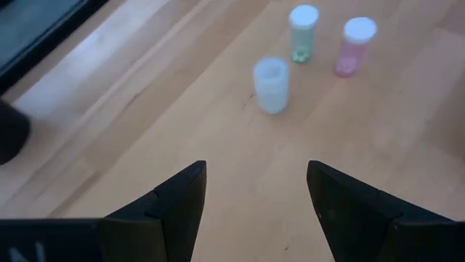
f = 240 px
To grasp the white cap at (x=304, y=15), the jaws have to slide right.
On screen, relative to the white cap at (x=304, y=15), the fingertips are lower.
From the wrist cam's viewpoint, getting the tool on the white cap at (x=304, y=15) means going up.
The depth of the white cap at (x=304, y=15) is 0.227m.
